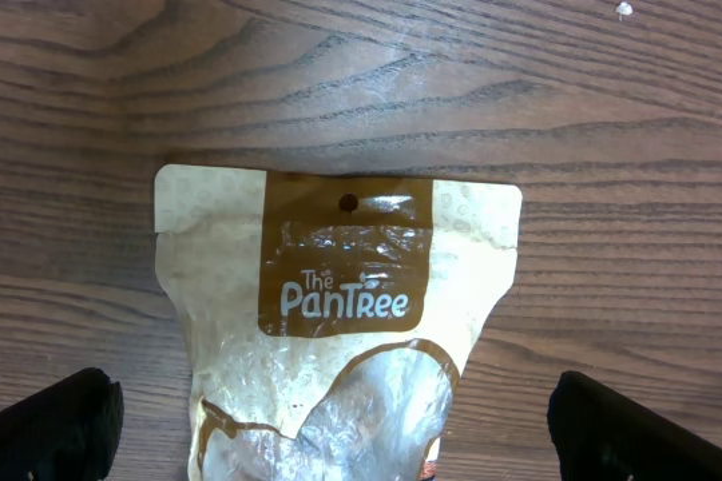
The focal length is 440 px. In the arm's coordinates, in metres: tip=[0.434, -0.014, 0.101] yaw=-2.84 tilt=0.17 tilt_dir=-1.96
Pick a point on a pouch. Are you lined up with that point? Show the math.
Pouch: pixel (344, 333)
Spot straight below the gripper: (297, 261)
Offset right in the image ≈ 0.019 m
Offset up in the image ≈ -0.031 m
Image right, in the arm's axes = (cos(yaw), sin(yaw)) = (cos(-2.84), sin(-2.84)) = (-0.955, -0.297)
Image up, in the arm's axes = (-sin(yaw), cos(yaw)) = (0.297, -0.955)
Move = offset right × image right + offset up × image up = 0.019 × (-0.955, -0.297) + (-0.031) × (0.297, -0.955) = (-0.027, 0.024) m
Target = tip + move = (0.434, -0.014) + (-0.027, 0.024) = (0.407, 0.010) m
Length of the move = √((-0.027)² + 0.024²) = 0.036 m
Lined up (within 0.02 m)? 0.036 ≥ 0.02, so no
